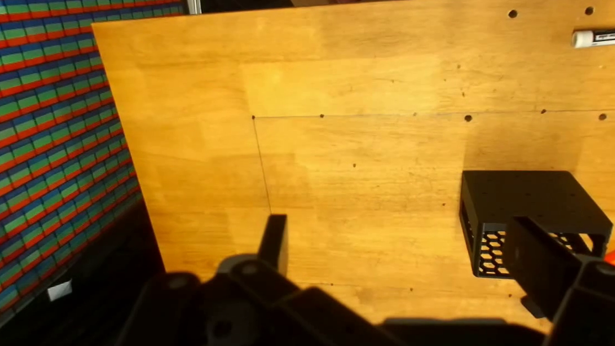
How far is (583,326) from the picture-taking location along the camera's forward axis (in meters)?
0.083

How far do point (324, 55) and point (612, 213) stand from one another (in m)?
0.450

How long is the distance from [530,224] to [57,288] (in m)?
0.916

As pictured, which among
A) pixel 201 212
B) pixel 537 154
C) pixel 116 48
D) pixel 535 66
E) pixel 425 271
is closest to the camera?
pixel 535 66

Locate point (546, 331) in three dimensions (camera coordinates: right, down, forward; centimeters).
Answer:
(39.5, 26.2, 65.6)

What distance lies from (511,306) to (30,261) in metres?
0.881

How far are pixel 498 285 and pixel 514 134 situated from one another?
0.255 metres

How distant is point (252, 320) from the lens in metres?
0.113

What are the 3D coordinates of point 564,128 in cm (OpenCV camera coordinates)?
(33.0, -5.7, 50.9)

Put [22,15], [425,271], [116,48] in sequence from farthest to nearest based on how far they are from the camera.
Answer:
1. [22,15]
2. [425,271]
3. [116,48]

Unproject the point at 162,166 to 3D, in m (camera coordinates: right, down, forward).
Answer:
(-0.237, -0.011, 0.670)

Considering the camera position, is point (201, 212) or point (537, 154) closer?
point (537, 154)

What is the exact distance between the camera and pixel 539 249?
0.132 m

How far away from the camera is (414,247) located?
2.087ft

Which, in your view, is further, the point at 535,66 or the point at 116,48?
the point at 116,48

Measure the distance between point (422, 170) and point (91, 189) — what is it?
0.760m

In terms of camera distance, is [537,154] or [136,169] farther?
[136,169]

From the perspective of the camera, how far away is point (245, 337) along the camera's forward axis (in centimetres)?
11.6

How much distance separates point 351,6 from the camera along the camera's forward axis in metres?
0.502

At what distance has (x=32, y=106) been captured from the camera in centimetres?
78.3

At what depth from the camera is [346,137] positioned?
22.78 inches

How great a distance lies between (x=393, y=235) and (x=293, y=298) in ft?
1.841

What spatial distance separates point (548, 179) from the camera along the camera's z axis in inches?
20.42
